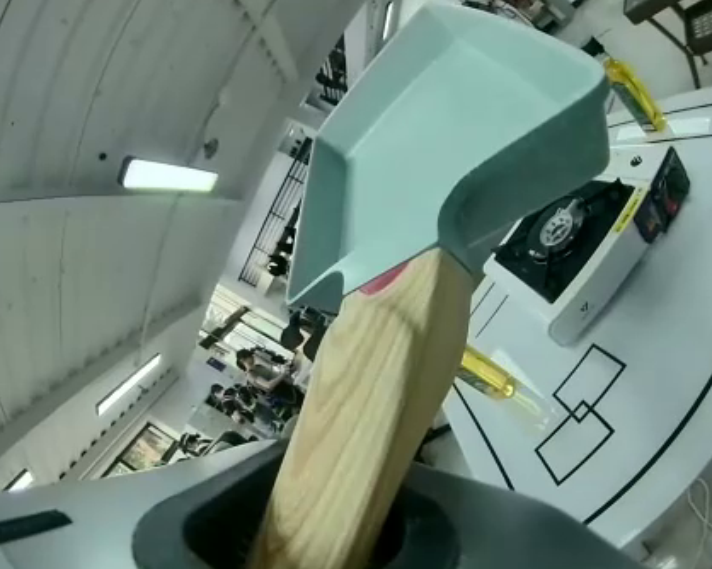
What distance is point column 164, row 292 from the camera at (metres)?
2.877 m
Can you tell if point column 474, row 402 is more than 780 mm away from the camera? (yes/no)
no
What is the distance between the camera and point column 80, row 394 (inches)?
60.5 in
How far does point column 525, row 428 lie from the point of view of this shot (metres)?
0.345 m
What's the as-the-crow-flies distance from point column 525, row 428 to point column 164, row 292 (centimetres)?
380.7 cm
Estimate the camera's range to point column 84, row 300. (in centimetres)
150.7 cm
